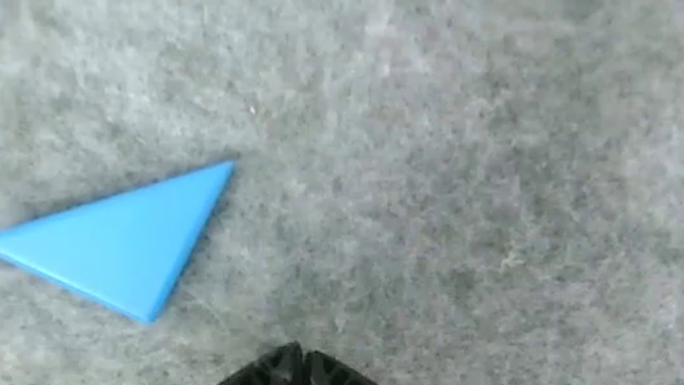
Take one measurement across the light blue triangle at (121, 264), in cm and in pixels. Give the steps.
Real size ≈ 2.3 cm
Edges: (102, 199), (139, 321)
Size in pixels = √((139 − 102)² + (321 − 199)²) = 127 px
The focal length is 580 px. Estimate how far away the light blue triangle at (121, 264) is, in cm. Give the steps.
Distance from the camera = focal length × real size ÷ size in pixels = 580 × 2.3 ÷ 127 = 10.5 cm
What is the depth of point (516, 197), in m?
0.12
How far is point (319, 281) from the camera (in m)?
0.12
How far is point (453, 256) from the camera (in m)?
0.12
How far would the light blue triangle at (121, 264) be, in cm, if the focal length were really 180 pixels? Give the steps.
Distance from the camera = focal length × real size ÷ size in pixels = 180 × 2.3 ÷ 127 = 3.3 cm
